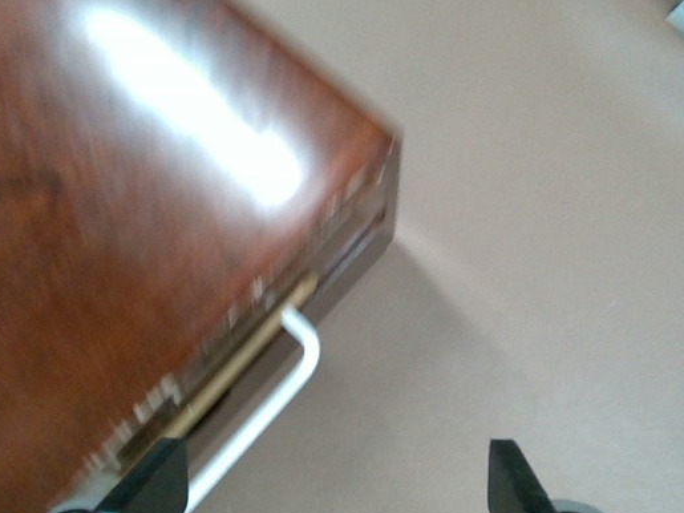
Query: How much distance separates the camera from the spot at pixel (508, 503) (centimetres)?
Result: 12.3
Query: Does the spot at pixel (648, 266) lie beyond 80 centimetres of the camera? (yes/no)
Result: no
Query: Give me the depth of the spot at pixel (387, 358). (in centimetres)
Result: 40.7
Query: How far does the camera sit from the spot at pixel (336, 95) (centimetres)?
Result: 22.4
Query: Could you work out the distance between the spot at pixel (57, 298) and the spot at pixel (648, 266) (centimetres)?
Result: 41.1
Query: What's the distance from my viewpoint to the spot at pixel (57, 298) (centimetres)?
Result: 21.7
